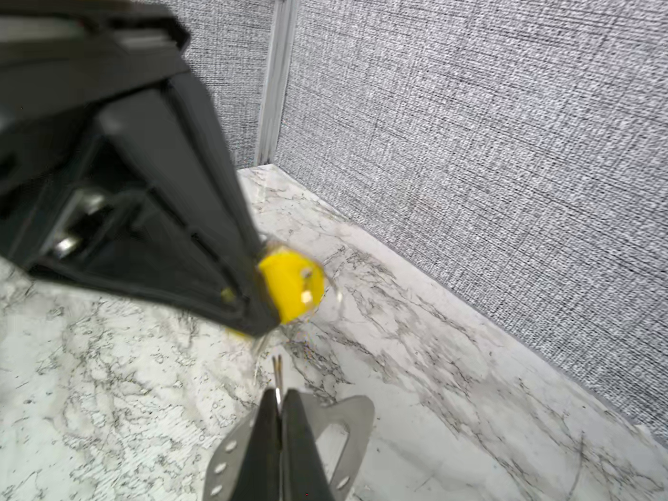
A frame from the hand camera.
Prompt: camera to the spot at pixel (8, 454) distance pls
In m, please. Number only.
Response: 0.243

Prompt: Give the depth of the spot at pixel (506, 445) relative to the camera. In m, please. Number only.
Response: 0.406

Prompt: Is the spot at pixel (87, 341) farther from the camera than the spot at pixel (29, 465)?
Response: yes

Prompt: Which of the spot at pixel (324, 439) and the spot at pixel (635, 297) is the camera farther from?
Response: spot at pixel (635, 297)

